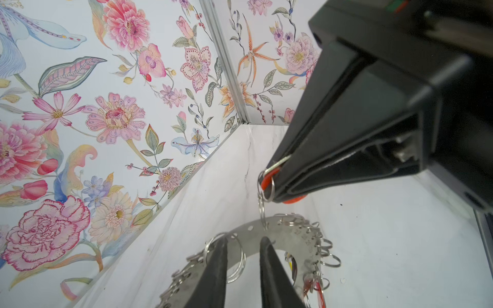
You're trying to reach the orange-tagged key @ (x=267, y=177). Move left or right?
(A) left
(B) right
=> B
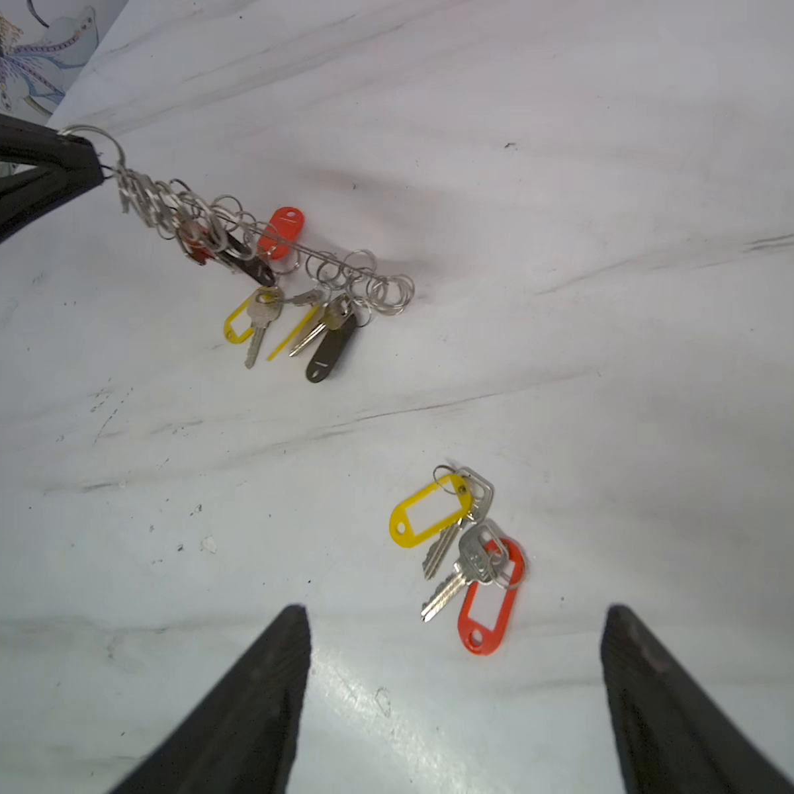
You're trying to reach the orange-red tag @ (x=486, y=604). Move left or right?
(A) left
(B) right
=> B
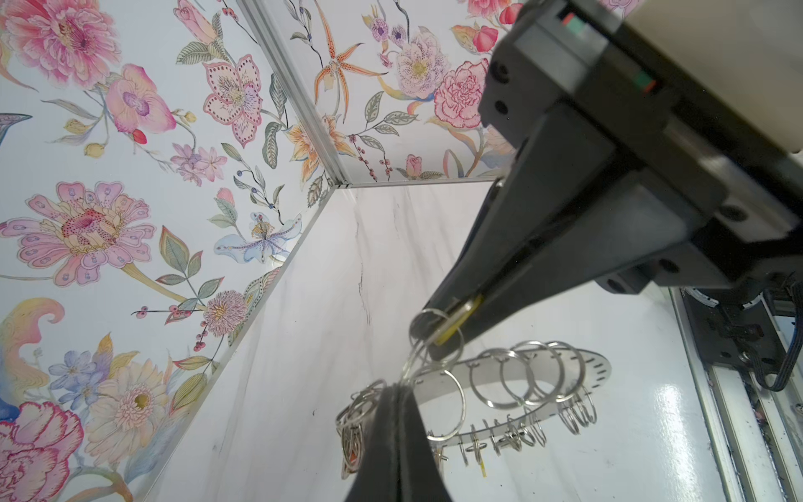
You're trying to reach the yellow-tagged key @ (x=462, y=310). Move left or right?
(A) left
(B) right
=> B
